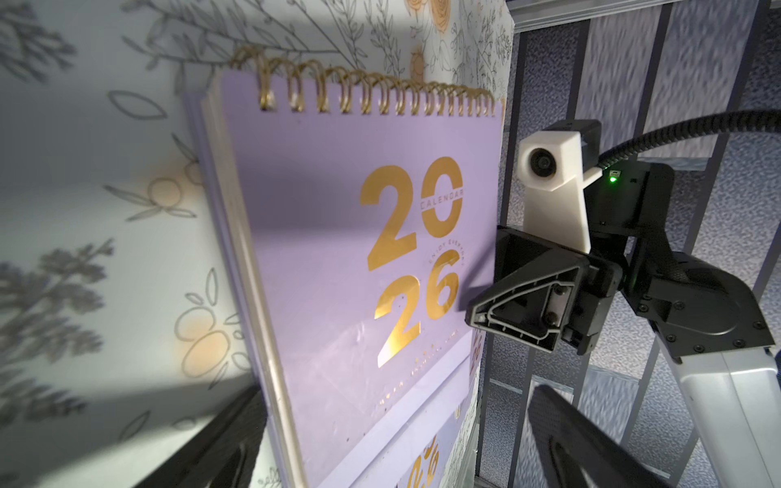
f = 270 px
- What direction, left or right, puts the gripper in line with the back lavender calendar? Use a full sentence.
- To bring the tool in line with the back lavender calendar, nudge it left.
- Given the gripper's current pointing direction, how far ahead of the fingertips is the back lavender calendar? (Unit: centimeters) Use a full sentence.
- Only counting the approach direction, the back lavender calendar is forward of the fingertip plane by 3.5 centimeters.
